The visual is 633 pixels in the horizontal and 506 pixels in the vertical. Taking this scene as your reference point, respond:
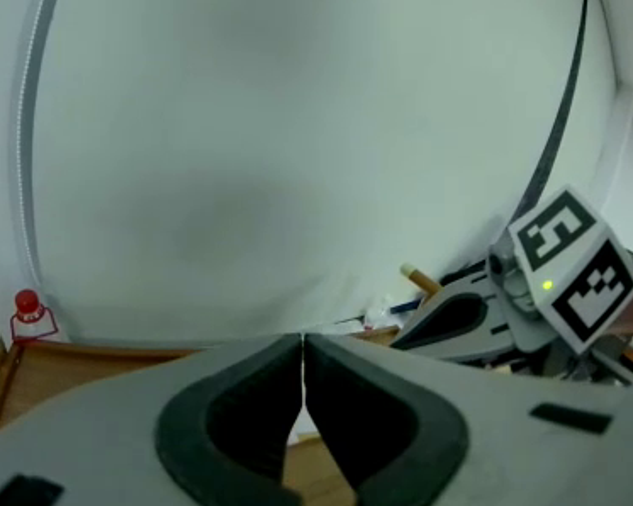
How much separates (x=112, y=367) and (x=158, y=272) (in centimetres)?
17.8

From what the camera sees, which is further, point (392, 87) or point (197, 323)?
point (197, 323)

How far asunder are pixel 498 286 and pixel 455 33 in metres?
0.615

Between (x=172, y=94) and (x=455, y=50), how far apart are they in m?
0.632

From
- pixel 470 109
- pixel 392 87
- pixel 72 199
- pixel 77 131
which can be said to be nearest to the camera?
pixel 77 131

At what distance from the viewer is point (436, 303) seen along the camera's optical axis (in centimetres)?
23.5

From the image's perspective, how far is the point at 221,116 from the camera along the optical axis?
12.51 inches

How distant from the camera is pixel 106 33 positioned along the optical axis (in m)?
0.180

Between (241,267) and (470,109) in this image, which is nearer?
(241,267)

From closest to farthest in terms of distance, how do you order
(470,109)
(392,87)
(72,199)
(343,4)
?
(72,199)
(343,4)
(392,87)
(470,109)

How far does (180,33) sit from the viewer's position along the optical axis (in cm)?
22.7

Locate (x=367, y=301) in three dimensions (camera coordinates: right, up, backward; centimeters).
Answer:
(15.5, -15.0, -78.7)

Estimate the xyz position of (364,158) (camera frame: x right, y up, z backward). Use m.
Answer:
(0.100, 0.190, -0.493)

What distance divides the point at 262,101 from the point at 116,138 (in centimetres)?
21.9

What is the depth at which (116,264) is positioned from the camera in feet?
1.148

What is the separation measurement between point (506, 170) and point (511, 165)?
0.175ft

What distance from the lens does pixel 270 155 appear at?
39.1 centimetres

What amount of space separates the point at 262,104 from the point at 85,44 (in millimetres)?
262

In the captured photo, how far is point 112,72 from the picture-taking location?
21.2cm

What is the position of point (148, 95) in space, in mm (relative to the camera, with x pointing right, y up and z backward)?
(-222, 200, -253)

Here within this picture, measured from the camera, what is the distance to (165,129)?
28.9cm

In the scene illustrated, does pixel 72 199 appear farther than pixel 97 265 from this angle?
No

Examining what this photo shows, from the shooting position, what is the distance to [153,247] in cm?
37.0
